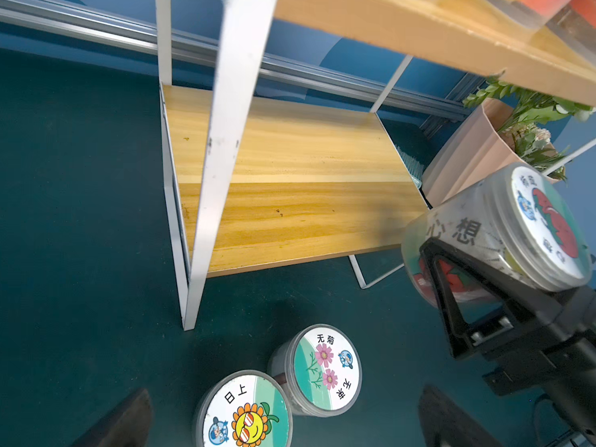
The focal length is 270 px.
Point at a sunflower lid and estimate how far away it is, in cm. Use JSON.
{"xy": [246, 421], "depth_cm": 22.7}
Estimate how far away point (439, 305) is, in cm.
19.6
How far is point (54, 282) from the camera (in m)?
0.291
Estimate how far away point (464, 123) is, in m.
0.515
